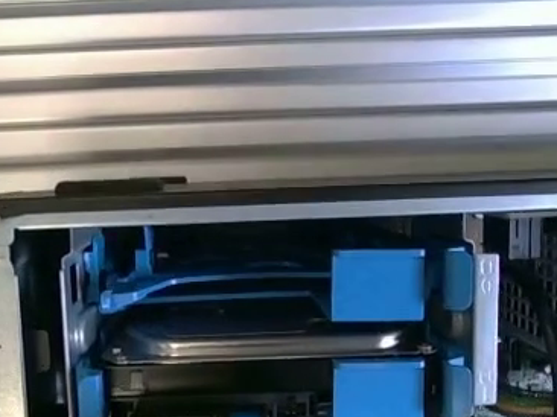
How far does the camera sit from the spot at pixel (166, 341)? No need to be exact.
18 centimeters
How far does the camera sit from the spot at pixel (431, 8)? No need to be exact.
33 centimeters
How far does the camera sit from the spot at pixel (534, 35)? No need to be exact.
34 centimeters
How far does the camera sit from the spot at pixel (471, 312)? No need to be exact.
18 centimeters
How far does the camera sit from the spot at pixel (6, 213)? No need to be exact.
15 centimeters
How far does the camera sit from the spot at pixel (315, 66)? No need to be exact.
33 centimeters
